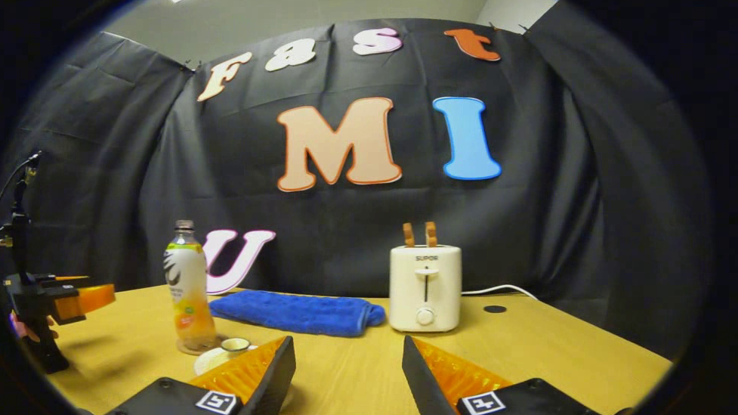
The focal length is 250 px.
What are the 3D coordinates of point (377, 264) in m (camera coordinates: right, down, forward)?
(0.026, 0.192, 0.694)

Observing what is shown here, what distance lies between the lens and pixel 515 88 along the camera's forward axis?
0.635m

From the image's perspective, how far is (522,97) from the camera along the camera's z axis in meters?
0.618

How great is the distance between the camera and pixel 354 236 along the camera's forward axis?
0.710 metres

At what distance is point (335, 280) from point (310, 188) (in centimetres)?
33.5

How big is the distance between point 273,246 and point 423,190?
517 mm

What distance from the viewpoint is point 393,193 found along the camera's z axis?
2.269 ft

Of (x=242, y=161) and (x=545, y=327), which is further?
(x=242, y=161)

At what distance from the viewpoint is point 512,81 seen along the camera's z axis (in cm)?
64.4

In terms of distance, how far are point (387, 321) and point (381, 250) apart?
27.7 cm

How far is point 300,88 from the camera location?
2.546 ft

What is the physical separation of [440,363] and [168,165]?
1256mm

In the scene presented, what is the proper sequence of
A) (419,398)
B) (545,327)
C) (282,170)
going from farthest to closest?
(282,170)
(545,327)
(419,398)

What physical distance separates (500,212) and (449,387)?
61.3cm

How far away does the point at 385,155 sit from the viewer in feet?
2.299

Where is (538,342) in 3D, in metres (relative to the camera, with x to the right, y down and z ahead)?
(0.277, 0.227, 0.253)

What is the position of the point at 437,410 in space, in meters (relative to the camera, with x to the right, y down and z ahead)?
(0.030, 0.089, 0.060)

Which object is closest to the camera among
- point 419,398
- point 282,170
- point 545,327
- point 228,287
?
point 419,398

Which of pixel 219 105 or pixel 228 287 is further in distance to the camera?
pixel 219 105

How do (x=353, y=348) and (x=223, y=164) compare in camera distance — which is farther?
(x=223, y=164)

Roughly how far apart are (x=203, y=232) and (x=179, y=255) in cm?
63.9

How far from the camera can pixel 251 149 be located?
77.3 cm

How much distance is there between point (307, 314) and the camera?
0.420 meters
